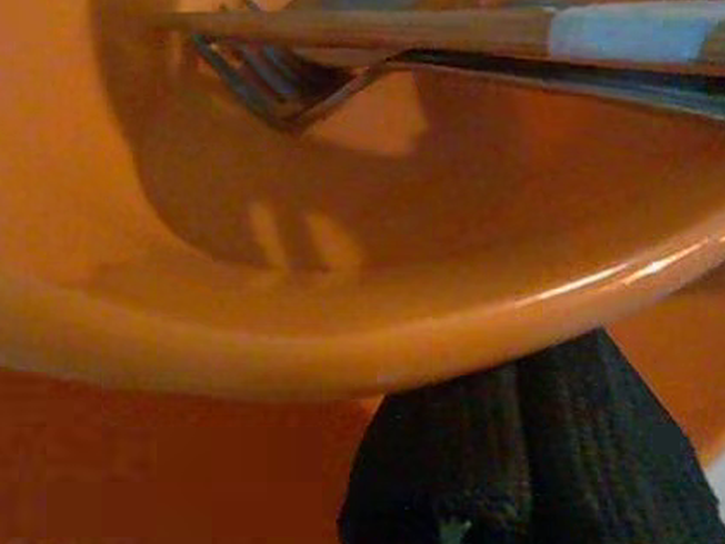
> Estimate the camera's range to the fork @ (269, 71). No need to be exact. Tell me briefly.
The estimated depth of the fork @ (269, 71) from the camera is 0.15 m.
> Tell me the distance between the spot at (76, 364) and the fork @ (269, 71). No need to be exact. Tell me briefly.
The spot at (76, 364) and the fork @ (269, 71) sit about 0.10 m from each other.
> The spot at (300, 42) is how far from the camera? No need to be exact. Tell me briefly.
The estimated depth of the spot at (300, 42) from the camera is 0.13 m.
